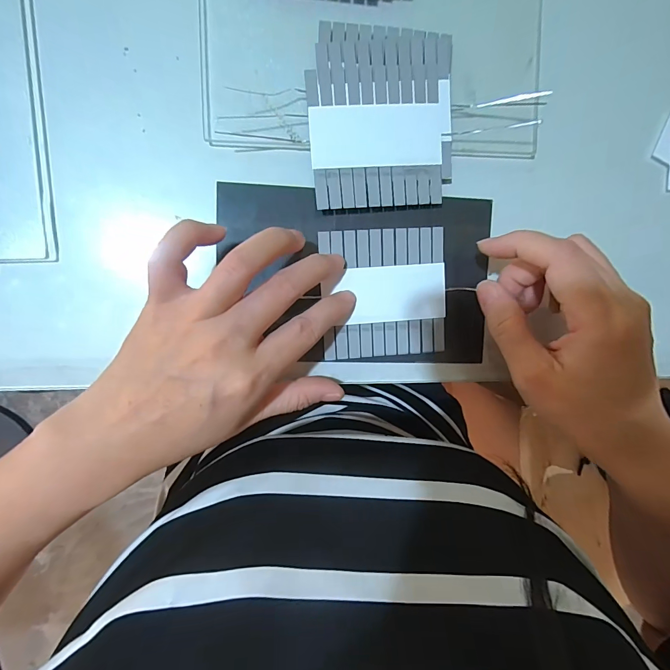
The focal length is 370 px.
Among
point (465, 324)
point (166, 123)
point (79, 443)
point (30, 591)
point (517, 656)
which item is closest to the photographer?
point (517, 656)

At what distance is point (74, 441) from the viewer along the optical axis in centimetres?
17.6

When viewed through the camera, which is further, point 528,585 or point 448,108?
point 448,108

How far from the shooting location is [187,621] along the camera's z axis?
15.5 cm

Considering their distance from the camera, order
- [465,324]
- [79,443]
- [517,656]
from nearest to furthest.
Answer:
1. [517,656]
2. [79,443]
3. [465,324]

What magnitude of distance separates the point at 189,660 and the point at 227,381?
0.361 ft

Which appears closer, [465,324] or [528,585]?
[528,585]

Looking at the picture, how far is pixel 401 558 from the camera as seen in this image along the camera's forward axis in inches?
7.40

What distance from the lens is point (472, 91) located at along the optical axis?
8.89 inches

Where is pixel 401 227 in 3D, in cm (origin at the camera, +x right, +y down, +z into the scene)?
(4.1, -6.8, 23.0)

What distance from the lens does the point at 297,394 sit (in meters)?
0.213

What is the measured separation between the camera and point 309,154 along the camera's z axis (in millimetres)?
216

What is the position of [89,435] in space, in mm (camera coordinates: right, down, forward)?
(-118, 49, 177)

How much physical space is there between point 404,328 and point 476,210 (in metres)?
0.090

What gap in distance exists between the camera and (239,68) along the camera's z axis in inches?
8.38

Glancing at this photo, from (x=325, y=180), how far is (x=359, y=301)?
75 mm

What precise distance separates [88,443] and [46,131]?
17.2cm

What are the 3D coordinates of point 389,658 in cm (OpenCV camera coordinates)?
(2.3, 13.7, 15.5)

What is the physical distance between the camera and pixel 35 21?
19.9 centimetres

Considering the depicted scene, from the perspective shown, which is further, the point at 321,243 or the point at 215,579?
the point at 321,243

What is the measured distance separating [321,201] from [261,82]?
0.252ft

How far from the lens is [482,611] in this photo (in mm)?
169

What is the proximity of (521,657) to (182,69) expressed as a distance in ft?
1.102
